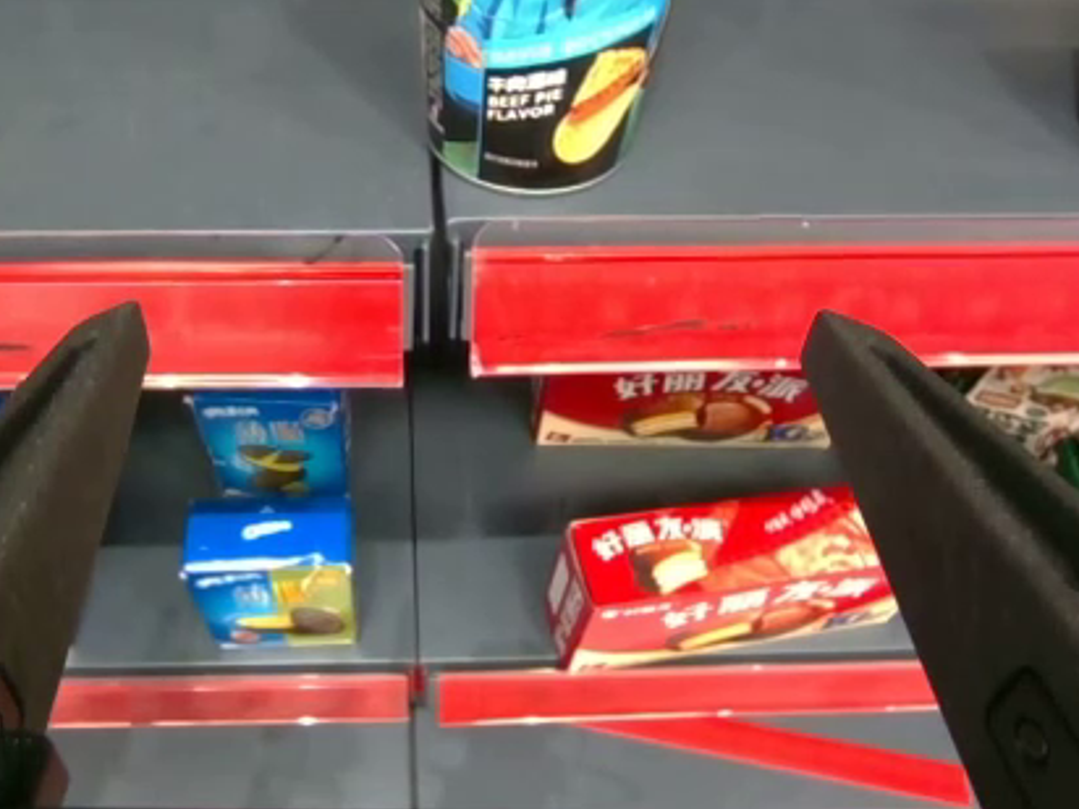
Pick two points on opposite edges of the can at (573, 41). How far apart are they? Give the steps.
Physical size ≈ 6.3 cm
Edge pixels: (422, 41), (658, 41)
Size in pixels = 658 - 422 = 236 px
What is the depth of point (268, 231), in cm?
24.8
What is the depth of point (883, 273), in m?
0.248
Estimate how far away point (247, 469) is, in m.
0.539
